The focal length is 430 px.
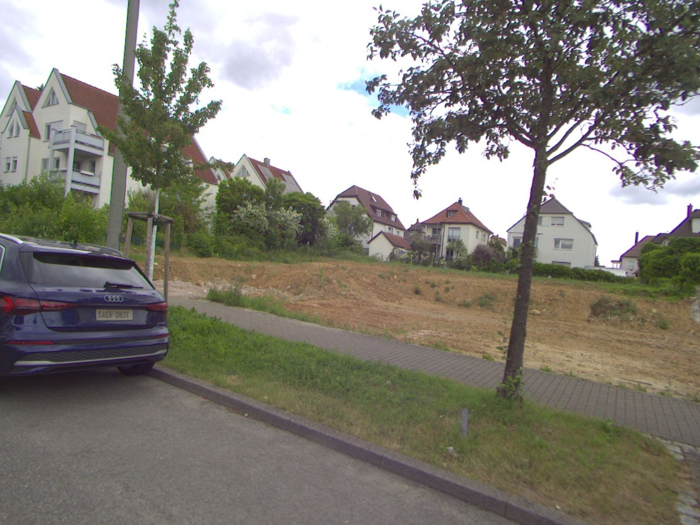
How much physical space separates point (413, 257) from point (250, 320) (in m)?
49.0

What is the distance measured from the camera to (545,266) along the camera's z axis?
144 ft

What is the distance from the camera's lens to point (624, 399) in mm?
5842

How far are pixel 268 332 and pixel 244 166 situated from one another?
164 ft

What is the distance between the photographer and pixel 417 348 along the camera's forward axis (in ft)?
26.1

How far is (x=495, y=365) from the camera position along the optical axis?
722 centimetres

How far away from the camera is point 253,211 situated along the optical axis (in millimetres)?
36288

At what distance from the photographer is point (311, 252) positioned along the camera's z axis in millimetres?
43540

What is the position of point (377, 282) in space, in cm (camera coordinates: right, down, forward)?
(148, 106, 2322)

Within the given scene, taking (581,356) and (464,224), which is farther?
(464,224)

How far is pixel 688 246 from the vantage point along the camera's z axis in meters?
31.7

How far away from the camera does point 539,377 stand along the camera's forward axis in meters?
6.62

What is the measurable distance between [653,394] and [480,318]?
1024 cm

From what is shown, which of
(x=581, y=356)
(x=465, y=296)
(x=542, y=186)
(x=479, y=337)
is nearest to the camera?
(x=542, y=186)

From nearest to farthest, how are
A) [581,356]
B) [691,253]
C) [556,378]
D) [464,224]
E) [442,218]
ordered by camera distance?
[556,378], [581,356], [691,253], [464,224], [442,218]

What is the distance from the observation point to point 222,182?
38.2 metres

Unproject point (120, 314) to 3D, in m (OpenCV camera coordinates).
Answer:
(-2.30, 0.50, 4.35)

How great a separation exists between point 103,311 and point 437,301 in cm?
1989

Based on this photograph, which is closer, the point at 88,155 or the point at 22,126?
the point at 88,155

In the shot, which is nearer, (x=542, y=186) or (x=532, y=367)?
(x=542, y=186)

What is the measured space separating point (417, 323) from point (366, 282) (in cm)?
920

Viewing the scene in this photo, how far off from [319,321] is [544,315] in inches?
550

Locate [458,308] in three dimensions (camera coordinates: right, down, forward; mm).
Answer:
(5549, 2243, 21818)
